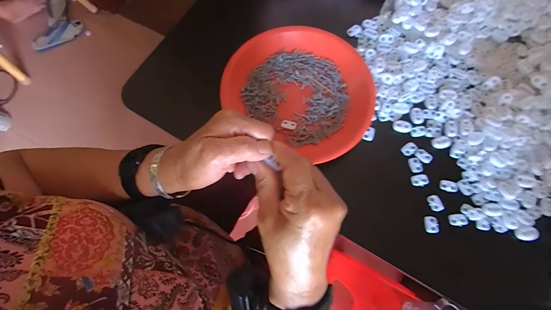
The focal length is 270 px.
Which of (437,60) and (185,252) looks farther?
(437,60)

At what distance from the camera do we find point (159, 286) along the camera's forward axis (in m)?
0.24

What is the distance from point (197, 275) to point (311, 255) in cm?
14.5

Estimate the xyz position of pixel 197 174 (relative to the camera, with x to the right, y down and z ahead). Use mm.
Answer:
(-68, 17, 236)

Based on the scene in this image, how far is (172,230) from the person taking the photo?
0.948 ft

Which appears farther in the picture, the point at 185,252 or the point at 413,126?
the point at 413,126

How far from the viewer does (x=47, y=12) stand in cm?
132.4

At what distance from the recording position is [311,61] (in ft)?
1.27

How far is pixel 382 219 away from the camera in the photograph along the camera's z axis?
0.58 m

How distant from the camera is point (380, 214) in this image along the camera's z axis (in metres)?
0.58

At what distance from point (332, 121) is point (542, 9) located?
13.60 inches

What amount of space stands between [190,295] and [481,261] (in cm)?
44.8

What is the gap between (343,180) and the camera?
647 millimetres

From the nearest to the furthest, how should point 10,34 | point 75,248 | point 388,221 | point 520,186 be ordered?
point 75,248, point 520,186, point 388,221, point 10,34

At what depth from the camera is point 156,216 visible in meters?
0.28

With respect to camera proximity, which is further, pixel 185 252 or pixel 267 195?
pixel 185 252

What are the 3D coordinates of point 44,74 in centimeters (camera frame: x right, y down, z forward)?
(-106.6, -37.2, 125.2)

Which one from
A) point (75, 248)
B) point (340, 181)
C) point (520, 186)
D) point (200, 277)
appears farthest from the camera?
point (340, 181)

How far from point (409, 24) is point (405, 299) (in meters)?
0.51

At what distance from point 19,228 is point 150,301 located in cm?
11.1

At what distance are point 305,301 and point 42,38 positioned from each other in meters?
1.64

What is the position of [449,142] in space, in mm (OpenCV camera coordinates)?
(227, -16, 355)

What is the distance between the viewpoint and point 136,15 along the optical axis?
153.3 cm
